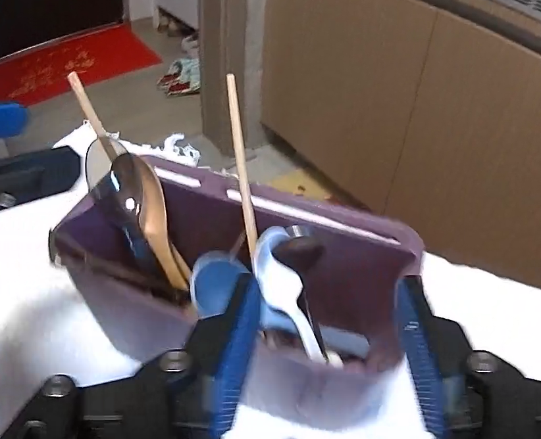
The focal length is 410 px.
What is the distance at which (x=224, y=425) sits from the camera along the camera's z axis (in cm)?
7.7

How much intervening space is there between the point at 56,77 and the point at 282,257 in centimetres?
187.2

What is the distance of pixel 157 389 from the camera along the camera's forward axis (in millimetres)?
75

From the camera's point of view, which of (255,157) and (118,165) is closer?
(118,165)

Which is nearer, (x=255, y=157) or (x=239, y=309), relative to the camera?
(x=239, y=309)

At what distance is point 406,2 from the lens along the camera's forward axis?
616mm

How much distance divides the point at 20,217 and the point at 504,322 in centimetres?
44.3

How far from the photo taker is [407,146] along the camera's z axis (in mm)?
774

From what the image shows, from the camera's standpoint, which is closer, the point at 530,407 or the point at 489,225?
the point at 530,407

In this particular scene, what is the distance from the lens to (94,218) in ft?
0.731

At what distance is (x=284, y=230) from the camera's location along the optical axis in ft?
0.720

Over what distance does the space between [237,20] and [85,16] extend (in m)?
1.539

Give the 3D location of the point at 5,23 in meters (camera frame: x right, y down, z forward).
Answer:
(-1.494, -0.993, 1.672)

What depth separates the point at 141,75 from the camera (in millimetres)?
1628

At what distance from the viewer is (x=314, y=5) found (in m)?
0.808

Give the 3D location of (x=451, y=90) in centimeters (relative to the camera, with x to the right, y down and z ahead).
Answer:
(30.9, -22.1, 62.4)

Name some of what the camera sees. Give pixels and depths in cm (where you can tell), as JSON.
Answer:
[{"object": "white spoon", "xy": [282, 278], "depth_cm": 21.5}, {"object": "red mat", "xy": [68, 64], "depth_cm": 172.4}, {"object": "chopstick", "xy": [241, 153], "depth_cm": 21.6}, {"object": "blue spoon", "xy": [216, 281], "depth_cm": 17.6}, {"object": "dark metal spoon", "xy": [300, 250], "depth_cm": 21.8}, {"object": "purple utensil holder", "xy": [141, 291]}]

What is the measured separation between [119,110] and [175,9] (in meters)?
0.728
